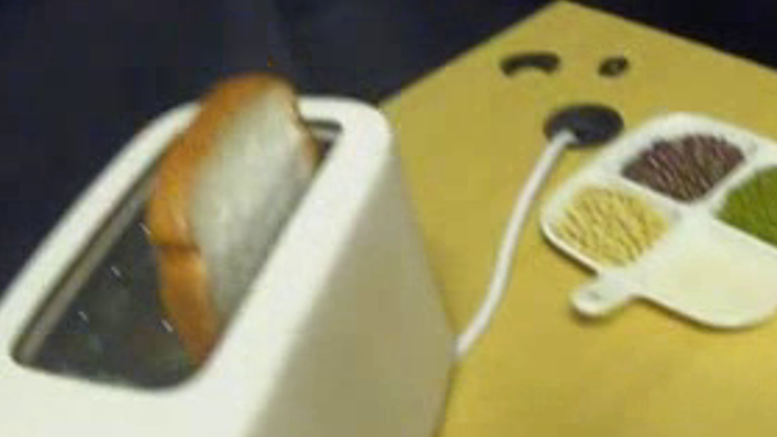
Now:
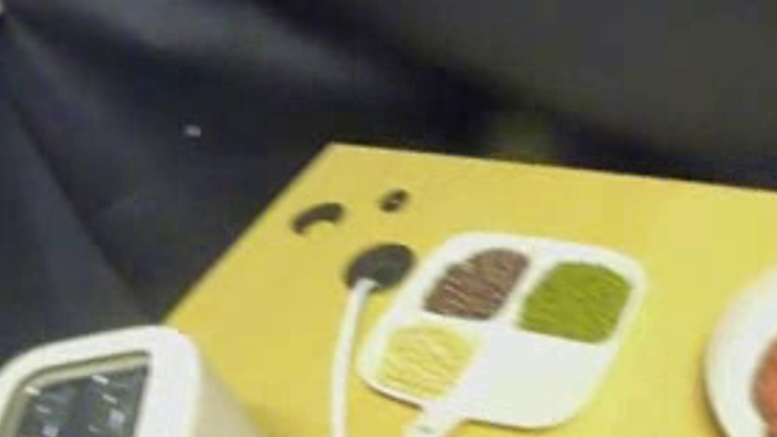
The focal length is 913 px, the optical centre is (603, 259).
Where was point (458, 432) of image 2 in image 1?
[628, 308]
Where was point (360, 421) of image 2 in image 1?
[526, 271]
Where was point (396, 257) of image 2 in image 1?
[604, 120]
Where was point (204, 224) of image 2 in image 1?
[408, 48]
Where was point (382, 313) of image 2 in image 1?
[577, 169]
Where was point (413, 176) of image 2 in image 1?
[639, 48]
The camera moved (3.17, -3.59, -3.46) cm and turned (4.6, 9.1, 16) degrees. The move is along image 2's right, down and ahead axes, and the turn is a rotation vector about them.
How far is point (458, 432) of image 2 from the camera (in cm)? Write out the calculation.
Match in image 1: (628, 308)
Lens distortion: too large to triangulate
Depth ≈ 51.2 cm
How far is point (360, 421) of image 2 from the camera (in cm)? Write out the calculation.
Match in image 1: (526, 271)
Lens distortion: too large to triangulate
Depth ≈ 52.7 cm
